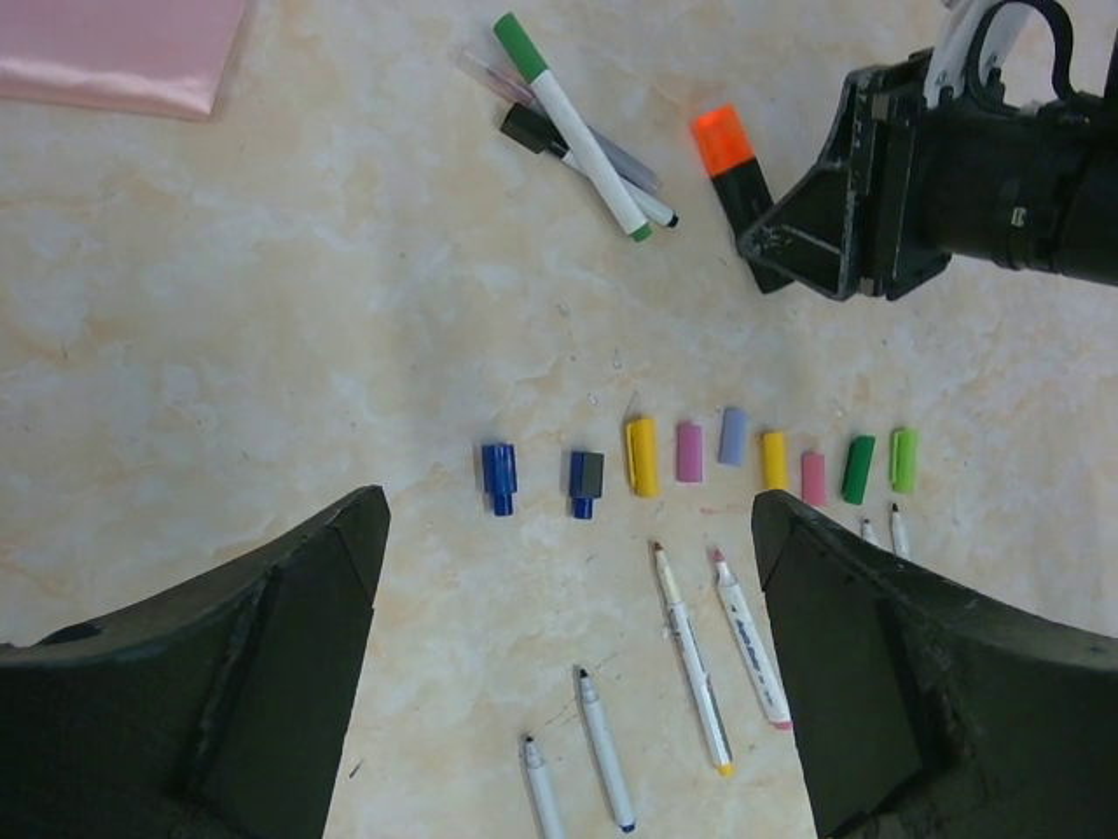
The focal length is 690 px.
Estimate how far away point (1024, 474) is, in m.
0.49
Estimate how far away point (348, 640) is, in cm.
12.5
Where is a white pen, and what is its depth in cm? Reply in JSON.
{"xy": [676, 610], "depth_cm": 35.5}
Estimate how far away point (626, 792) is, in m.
0.34
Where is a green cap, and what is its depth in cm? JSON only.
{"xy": [510, 34], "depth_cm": 31.8}
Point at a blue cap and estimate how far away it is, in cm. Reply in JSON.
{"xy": [498, 455], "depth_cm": 31.6}
